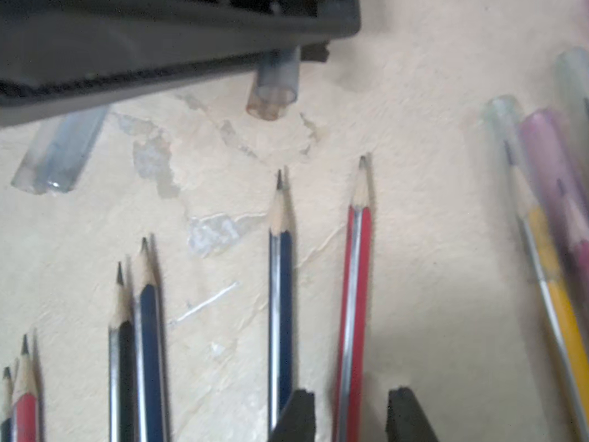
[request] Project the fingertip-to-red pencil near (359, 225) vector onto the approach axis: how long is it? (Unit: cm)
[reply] roughly 3.6 centimetres
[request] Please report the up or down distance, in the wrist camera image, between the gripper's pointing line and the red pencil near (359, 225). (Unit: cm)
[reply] up 3.2 centimetres
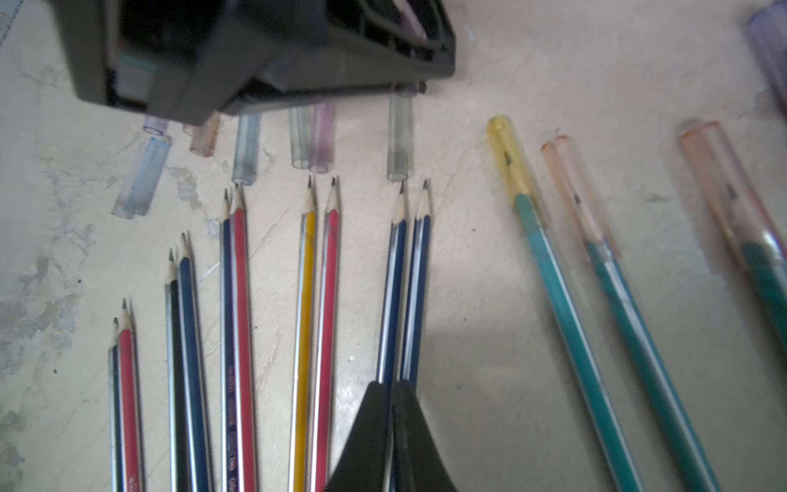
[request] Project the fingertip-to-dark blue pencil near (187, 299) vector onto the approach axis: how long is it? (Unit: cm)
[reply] roughly 6.0 centimetres
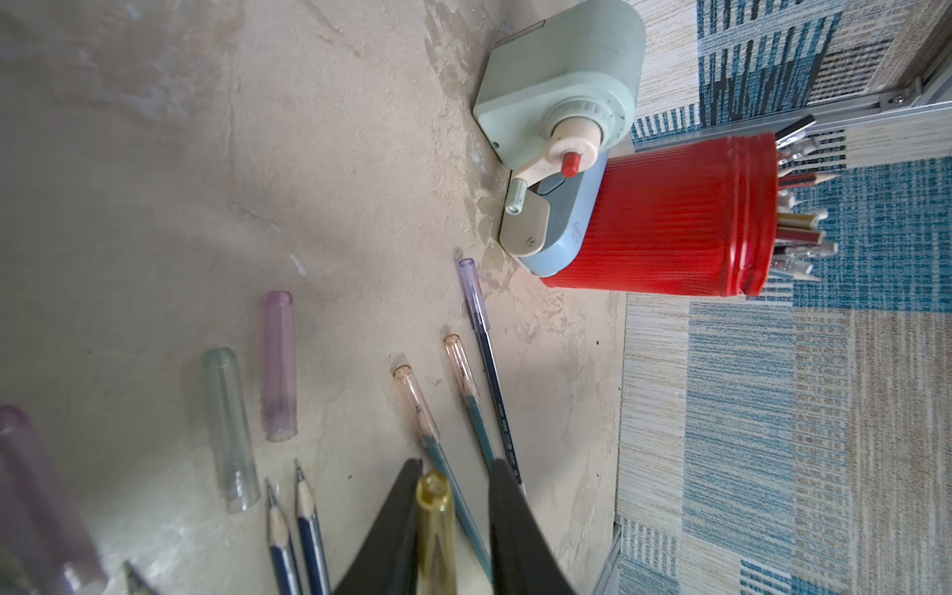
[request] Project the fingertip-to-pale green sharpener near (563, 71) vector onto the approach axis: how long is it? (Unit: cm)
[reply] roughly 13.6 centimetres
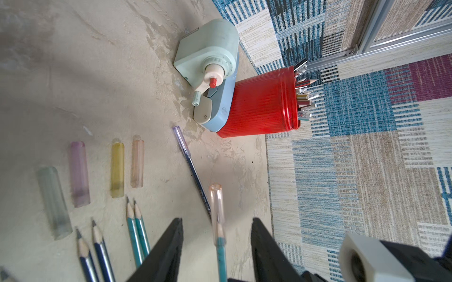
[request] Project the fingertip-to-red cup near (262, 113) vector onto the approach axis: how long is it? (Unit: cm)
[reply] roughly 18.3 centimetres
